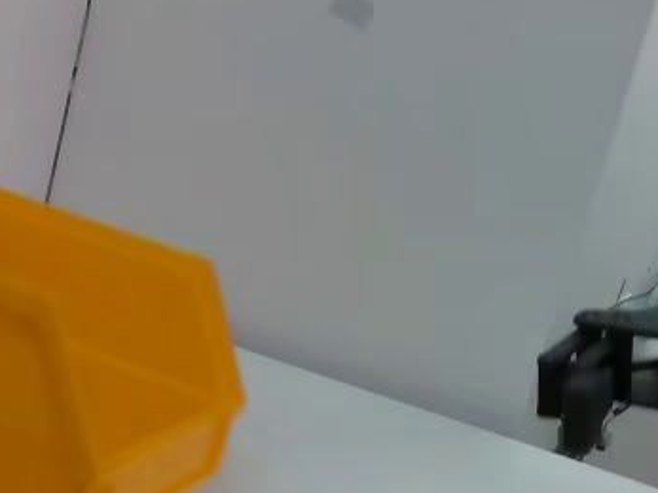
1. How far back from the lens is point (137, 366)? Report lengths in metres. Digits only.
0.553
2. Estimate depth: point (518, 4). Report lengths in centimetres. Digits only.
82.6
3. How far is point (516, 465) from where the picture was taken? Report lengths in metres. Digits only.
0.762
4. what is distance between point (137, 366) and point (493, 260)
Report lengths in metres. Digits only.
0.370
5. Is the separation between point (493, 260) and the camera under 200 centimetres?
Yep
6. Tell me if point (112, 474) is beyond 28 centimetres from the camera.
Yep
